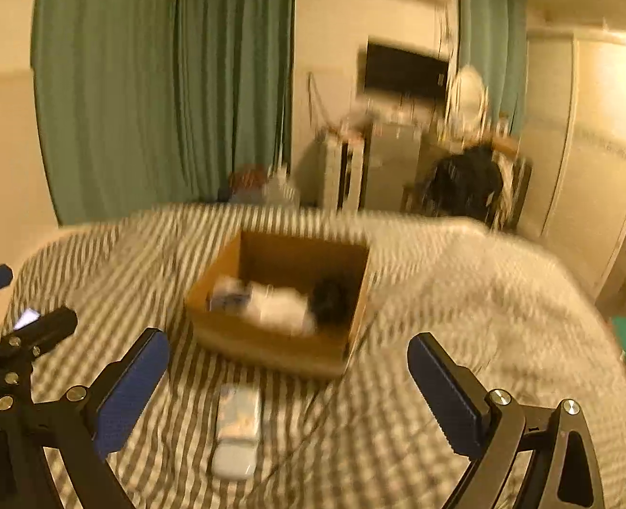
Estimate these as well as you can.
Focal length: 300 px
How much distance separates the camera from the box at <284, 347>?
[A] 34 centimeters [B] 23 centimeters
[A] 34 centimeters
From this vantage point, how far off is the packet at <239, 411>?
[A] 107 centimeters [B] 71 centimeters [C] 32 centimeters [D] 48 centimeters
[C] 32 centimeters
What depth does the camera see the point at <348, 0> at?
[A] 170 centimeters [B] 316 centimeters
[A] 170 centimeters
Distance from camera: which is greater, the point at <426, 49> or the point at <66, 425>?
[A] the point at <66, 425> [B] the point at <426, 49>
[B] the point at <426, 49>
